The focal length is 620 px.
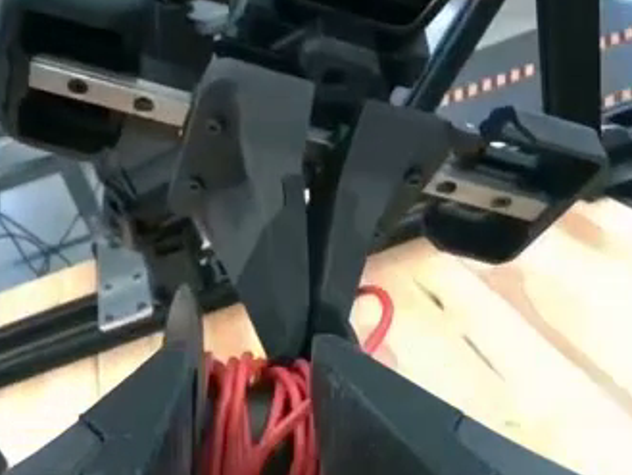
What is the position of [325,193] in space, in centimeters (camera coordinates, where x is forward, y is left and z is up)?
(17.9, -0.2, 1.2)

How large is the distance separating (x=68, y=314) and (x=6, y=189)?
1.604 meters

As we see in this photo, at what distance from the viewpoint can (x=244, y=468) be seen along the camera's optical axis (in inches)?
4.17

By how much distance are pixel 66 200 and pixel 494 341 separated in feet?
6.741

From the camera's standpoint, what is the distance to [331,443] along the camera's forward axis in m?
0.098

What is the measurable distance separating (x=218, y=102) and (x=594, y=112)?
0.471 metres

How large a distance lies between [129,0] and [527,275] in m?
0.402

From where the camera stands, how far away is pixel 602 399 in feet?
1.285

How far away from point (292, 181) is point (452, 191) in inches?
2.82

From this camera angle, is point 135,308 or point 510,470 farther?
point 135,308

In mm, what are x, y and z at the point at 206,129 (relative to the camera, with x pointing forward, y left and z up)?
(171, 31, 30)

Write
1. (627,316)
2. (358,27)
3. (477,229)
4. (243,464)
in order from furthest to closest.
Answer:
(627,316), (477,229), (358,27), (243,464)

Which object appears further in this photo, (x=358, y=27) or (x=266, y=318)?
(x=358, y=27)

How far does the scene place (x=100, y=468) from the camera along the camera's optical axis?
0.058 metres

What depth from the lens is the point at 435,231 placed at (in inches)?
9.28

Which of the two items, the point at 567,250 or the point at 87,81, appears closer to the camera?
the point at 87,81

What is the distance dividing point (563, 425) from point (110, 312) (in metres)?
0.357

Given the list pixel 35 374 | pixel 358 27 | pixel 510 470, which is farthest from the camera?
pixel 35 374

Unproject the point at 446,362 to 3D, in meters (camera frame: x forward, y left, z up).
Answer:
(0.440, -0.085, -0.085)

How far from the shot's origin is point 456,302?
0.489 metres

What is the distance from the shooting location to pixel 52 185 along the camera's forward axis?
7.151ft

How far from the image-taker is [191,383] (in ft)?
0.287

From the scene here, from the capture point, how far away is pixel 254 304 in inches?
6.20
